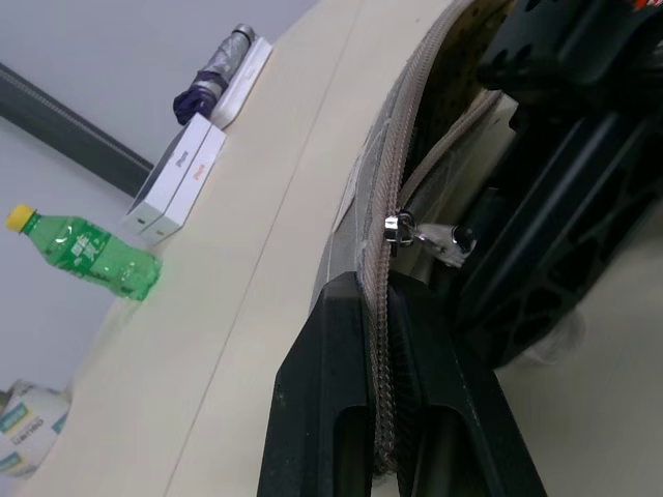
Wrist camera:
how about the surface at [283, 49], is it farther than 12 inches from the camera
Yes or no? yes
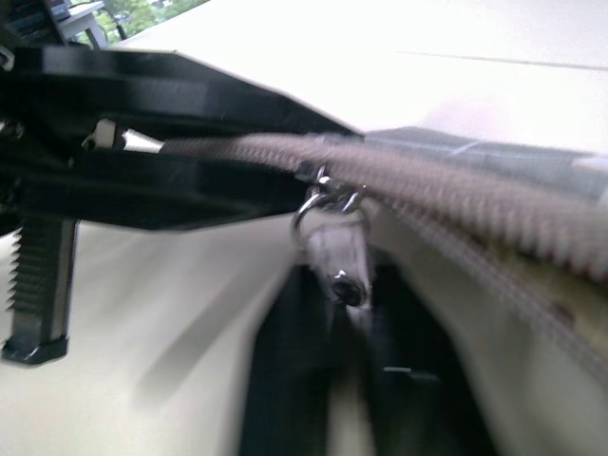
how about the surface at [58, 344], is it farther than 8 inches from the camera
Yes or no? no
